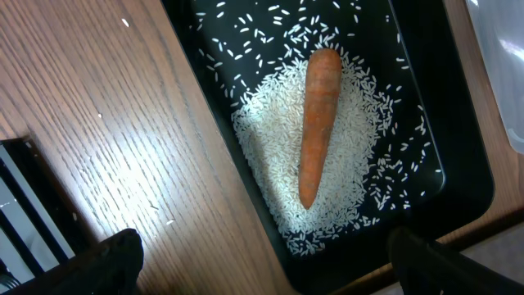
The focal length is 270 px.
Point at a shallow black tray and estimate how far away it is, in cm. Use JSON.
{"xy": [455, 201], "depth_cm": 24.2}
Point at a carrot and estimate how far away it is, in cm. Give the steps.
Location: (324, 68)
Endpoints: (314, 198), (325, 48)
Span in pixels = √((325 - 314)² + (198 - 48)²) = 150 px
True span ≈ 12.0 cm
Depth = focal length · true span / span in pixels = 270 · 12.0 / 150 = 21.6 cm
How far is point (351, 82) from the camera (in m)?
0.229
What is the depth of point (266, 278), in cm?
24.7
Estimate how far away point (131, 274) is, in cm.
9.2
